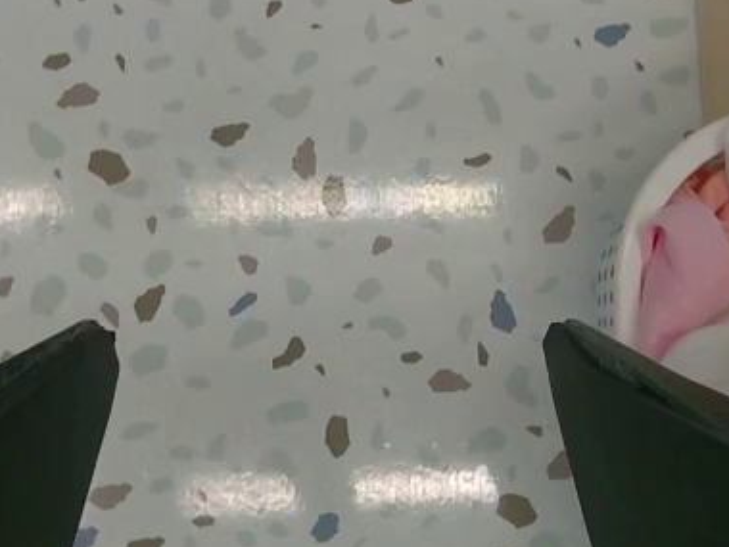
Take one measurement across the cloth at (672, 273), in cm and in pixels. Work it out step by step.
Actual size ≈ 4.0 cm
Edge pixels: (643, 233), (707, 321)
Size in the image = √((707 − 643)² + (321 − 233)²) = 109 px
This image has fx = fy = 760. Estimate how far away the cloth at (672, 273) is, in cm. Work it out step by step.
Distance from the camera = focal length × actual size ÷ size in the image = 760 × 4.0 ÷ 109 = 27.9 cm
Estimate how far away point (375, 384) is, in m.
0.376
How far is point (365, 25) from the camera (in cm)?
38.0
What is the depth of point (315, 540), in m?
0.372
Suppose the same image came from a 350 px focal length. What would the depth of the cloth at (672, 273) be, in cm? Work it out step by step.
Distance from the camera = focal length × actual size ÷ size in the image = 350 × 4.0 ÷ 109 = 12.8 cm
